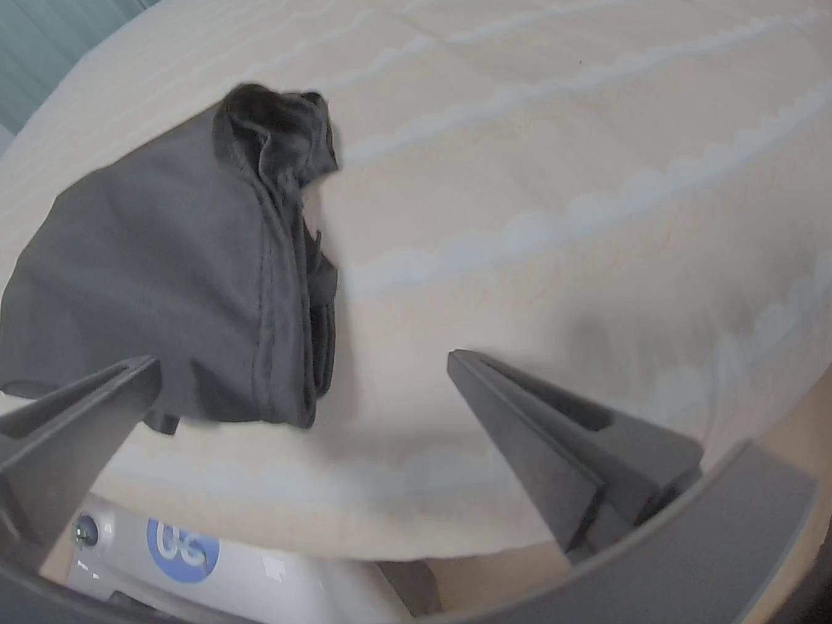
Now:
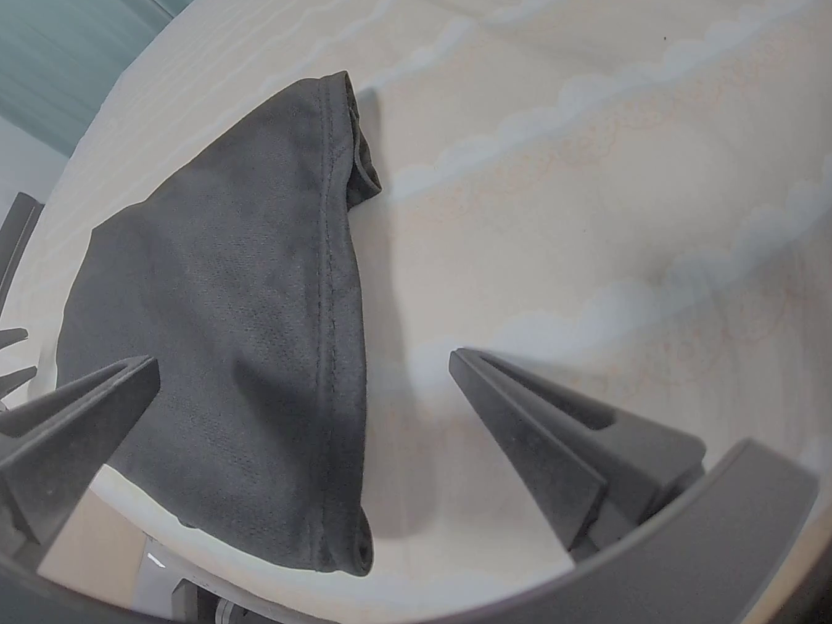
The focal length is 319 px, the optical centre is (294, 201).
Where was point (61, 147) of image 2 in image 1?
[9, 122]
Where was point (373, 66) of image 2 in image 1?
[348, 65]
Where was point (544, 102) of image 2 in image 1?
[481, 97]
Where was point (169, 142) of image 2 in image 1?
[143, 114]
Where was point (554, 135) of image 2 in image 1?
[486, 119]
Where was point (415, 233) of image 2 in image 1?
[377, 180]
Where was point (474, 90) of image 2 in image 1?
[429, 86]
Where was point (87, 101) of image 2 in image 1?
[43, 78]
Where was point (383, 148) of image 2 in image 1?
[353, 122]
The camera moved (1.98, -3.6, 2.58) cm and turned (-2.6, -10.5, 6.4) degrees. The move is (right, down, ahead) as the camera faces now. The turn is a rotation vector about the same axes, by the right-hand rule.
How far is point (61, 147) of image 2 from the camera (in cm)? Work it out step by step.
In image 1: (9, 122)
Lens distortion: too large to triangulate
Depth ≈ 226.6 cm
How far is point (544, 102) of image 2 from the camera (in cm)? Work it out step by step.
In image 1: (481, 97)
Lens distortion: too large to triangulate
Depth ≈ 10.7 cm
